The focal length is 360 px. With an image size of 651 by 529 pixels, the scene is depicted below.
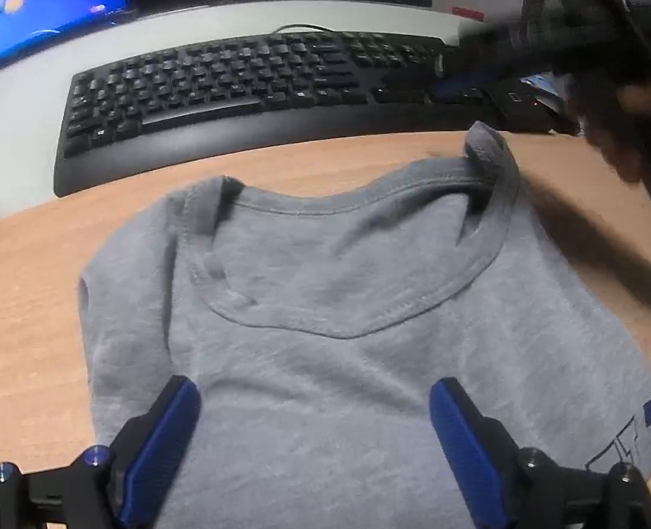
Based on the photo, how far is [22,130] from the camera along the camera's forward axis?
27.3 centimetres

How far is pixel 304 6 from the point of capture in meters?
0.466

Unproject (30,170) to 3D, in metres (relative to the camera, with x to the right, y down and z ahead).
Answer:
(-0.271, -0.095, 0.245)

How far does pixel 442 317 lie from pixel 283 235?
0.088m

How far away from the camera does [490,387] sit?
14.0cm

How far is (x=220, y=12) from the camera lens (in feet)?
1.408

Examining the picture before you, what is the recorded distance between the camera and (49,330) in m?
0.151

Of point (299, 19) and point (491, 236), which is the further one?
point (299, 19)

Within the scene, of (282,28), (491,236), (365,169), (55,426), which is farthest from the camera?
(282,28)

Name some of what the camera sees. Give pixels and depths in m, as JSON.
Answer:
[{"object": "grey T-shirt", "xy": [313, 352], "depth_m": 0.138}, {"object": "black keyboard", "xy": [254, 86], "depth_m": 0.295}, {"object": "wooden table", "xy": [7, 375], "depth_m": 0.129}]

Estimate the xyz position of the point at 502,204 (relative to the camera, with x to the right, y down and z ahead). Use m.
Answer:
(0.107, -0.037, 0.198)

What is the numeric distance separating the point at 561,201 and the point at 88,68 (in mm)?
546

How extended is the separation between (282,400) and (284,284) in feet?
0.183

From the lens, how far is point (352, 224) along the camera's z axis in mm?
187

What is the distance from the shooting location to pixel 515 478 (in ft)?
0.213

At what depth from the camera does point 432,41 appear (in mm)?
393

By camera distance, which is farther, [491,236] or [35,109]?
[35,109]

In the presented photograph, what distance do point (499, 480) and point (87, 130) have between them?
36.4 centimetres
